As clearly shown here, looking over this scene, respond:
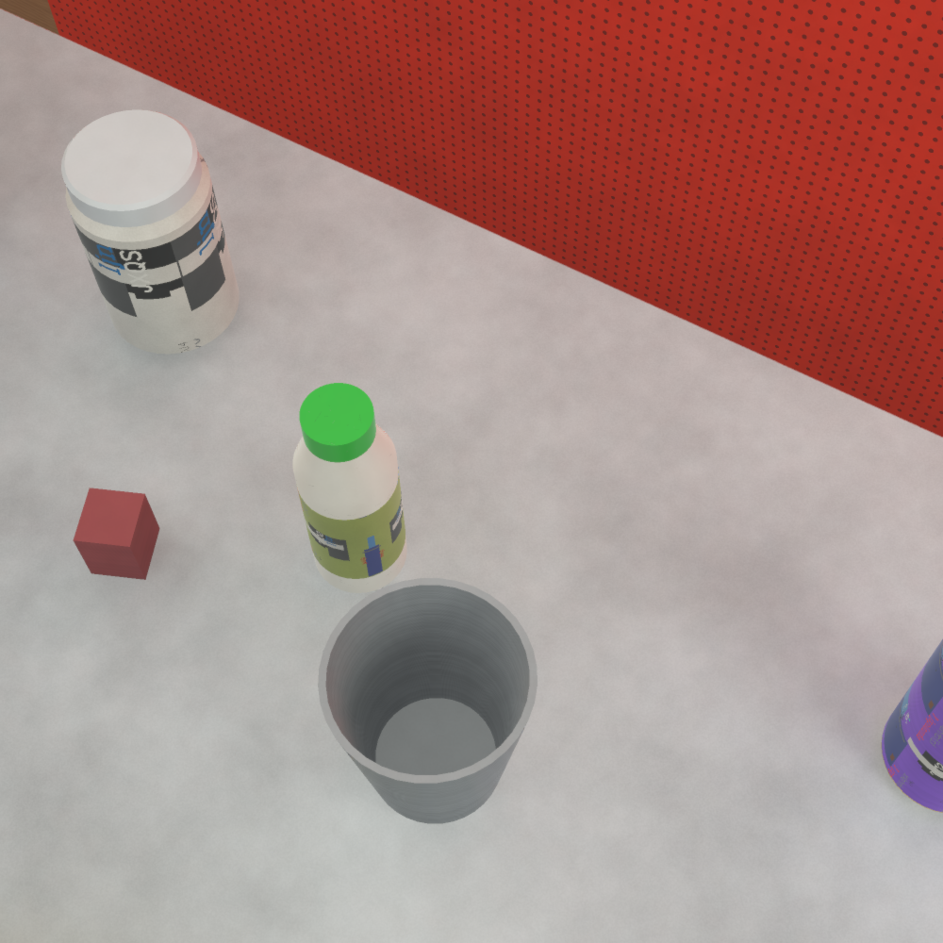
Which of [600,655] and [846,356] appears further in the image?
[846,356]

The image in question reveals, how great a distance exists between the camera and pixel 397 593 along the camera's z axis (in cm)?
55.2

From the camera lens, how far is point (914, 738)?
564 millimetres

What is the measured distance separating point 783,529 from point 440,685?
18.3 centimetres

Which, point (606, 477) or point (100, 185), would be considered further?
point (606, 477)

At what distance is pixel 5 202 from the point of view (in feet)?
2.551

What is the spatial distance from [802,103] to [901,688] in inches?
17.27

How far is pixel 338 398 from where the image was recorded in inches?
22.23

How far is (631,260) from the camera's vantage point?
1127 mm

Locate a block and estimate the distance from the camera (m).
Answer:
(117, 533), 0.632 m

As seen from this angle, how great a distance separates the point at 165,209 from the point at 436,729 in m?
0.263

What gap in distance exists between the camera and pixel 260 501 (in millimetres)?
678

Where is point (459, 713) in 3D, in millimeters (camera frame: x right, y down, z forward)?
(-5, 107, 617)

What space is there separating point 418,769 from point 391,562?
9.5 cm

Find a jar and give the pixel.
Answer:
[151, 230]

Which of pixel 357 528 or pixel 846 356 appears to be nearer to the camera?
pixel 357 528

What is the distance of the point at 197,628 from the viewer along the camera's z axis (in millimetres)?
644

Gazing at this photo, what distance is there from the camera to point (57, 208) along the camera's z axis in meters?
0.775

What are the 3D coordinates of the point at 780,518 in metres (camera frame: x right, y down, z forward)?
(0.148, 0.022, 0.670)
